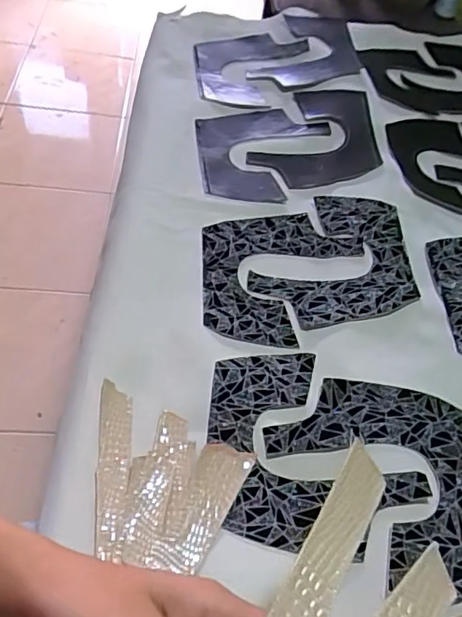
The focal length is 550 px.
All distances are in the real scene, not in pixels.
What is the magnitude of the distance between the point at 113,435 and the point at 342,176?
429mm

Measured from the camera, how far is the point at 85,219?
159.8cm

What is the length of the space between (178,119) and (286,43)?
0.853ft

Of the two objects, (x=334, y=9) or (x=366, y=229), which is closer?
(x=366, y=229)

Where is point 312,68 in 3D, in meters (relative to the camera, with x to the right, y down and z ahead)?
(0.122, -0.357, 0.810)

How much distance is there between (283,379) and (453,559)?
204 mm

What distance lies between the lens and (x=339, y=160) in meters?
0.709

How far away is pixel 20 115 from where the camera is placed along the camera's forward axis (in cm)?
203.3

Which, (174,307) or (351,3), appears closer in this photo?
(174,307)

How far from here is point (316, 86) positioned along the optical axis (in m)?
0.793

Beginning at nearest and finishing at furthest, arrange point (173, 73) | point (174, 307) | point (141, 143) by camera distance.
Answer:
1. point (174, 307)
2. point (141, 143)
3. point (173, 73)

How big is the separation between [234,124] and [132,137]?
14.0cm

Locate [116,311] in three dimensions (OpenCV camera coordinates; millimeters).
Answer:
(-120, 4, 578)

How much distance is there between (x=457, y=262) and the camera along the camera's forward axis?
602mm

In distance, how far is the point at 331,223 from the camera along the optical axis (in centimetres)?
64.6

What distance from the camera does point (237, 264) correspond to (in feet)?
1.995

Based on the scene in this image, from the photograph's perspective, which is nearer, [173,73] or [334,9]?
[173,73]

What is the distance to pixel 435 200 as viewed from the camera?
2.221 feet

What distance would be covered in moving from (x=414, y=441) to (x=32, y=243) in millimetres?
1311

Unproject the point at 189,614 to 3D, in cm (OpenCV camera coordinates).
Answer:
(-1.8, 13.2, 23.4)

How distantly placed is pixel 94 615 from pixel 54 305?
1272 millimetres

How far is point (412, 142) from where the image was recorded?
28.98 inches

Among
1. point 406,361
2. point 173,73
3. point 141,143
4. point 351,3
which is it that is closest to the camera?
point 406,361
